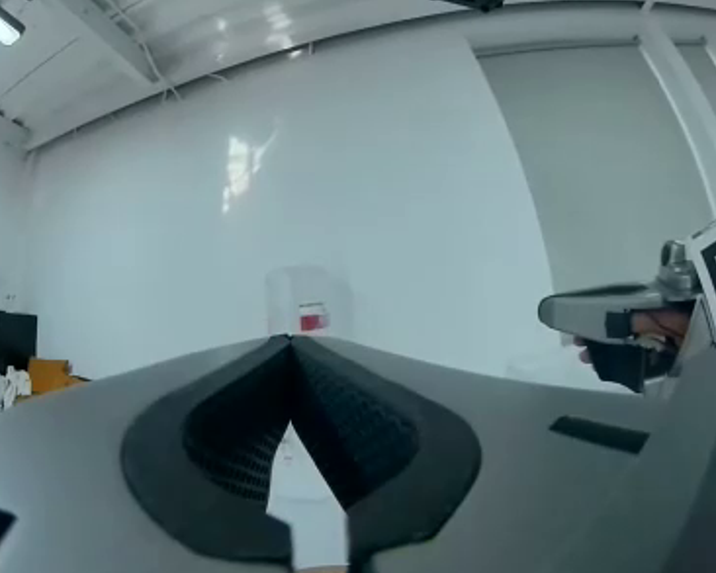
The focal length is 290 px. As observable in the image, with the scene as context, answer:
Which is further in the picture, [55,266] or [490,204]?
[55,266]

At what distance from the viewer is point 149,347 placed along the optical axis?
1516 mm

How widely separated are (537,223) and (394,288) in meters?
0.765

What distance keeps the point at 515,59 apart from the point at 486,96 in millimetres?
584

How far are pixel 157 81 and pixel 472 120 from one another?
2.092 m

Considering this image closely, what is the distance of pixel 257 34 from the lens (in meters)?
1.360

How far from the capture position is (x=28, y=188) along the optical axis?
169.3cm

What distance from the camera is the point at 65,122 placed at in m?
1.507

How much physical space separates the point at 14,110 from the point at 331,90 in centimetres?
302.3

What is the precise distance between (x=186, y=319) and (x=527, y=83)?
99.90 inches

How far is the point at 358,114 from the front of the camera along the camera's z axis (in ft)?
4.792

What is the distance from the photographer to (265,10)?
48.48 inches

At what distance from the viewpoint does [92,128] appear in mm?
1647

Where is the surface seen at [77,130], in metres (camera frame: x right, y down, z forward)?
(-2.567, -1.308, 1.664)

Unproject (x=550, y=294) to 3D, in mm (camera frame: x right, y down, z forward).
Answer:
(910, 76, 1379)

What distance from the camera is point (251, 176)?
1.500m

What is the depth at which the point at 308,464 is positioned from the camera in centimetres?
112.1

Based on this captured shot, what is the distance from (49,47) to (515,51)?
3.331 meters

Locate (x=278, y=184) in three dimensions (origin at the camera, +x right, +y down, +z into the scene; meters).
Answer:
(-0.419, -0.542, 1.484)
